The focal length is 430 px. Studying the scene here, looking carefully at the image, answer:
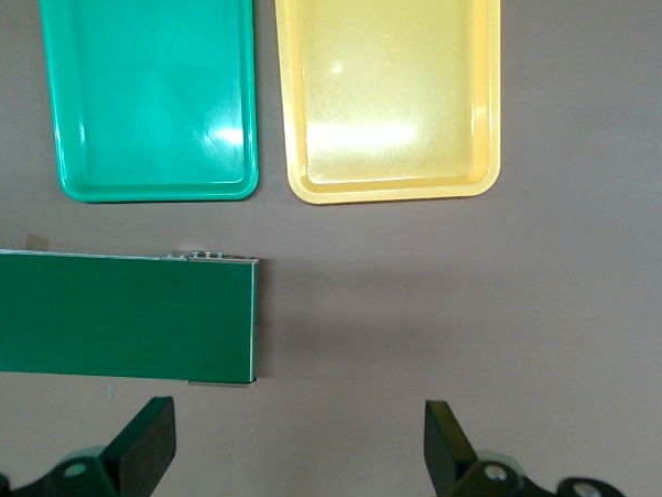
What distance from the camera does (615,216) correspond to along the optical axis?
0.56 meters

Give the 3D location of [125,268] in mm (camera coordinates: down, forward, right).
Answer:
(24, 504, -245)

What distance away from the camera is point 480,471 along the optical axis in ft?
0.34

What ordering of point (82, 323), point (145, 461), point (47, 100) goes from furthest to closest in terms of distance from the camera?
point (47, 100), point (82, 323), point (145, 461)

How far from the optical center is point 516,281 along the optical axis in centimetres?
57.1

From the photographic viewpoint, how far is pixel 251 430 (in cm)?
60.2

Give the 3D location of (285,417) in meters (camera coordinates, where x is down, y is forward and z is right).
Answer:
(0.239, 0.599, -0.064)

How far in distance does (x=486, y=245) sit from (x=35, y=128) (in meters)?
0.61

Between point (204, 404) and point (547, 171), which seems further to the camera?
point (204, 404)

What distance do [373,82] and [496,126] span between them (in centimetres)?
16.2

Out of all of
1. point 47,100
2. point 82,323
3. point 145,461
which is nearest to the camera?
point 145,461

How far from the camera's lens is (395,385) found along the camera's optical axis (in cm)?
59.1

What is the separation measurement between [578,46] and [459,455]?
1.931ft

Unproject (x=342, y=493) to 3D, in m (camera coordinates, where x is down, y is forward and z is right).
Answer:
(0.358, 0.613, 0.016)

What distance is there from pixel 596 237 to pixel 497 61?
26.5cm

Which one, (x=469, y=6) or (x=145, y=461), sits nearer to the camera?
(x=145, y=461)

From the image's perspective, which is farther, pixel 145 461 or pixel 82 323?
pixel 82 323

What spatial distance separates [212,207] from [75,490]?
488 millimetres

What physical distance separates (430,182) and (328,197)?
0.13 meters

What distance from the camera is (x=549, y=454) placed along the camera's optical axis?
603 mm

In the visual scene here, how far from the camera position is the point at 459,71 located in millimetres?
537

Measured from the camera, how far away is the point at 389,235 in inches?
22.25

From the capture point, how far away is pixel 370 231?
565 millimetres
